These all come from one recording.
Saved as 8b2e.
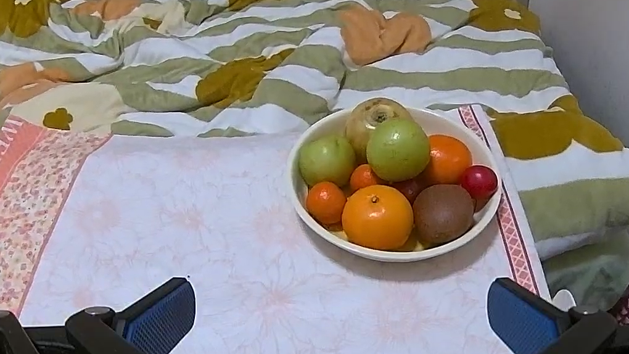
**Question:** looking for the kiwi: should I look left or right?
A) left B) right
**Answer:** B) right

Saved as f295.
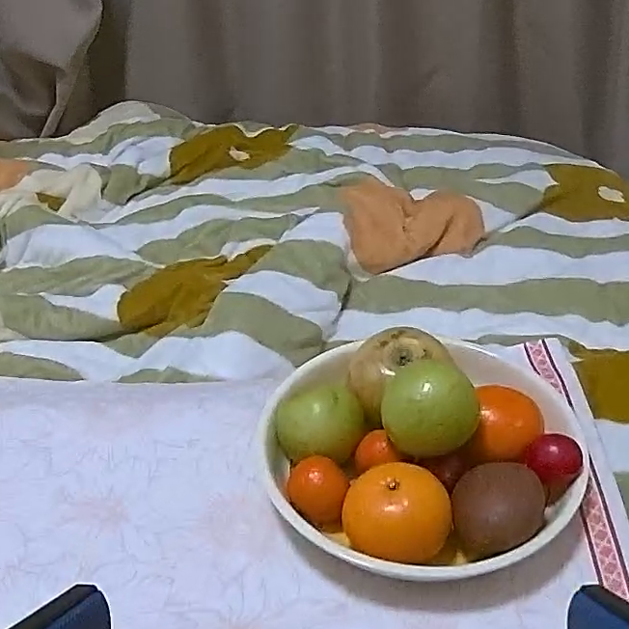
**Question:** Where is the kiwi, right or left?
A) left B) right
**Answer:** B) right

